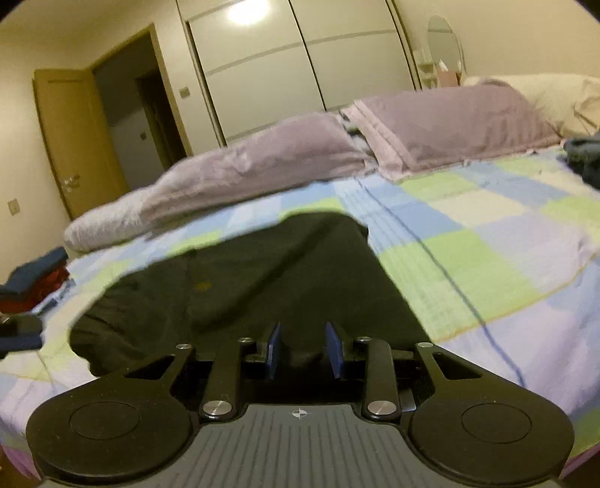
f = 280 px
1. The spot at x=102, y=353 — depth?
15.1 cm
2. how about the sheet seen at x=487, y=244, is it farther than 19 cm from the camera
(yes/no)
yes
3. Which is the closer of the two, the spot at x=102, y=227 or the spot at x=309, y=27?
the spot at x=102, y=227
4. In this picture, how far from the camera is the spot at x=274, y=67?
184.8 cm
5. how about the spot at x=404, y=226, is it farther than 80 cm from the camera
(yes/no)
no
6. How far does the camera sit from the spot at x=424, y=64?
159.8 cm
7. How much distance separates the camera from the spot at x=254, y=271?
23.0 cm
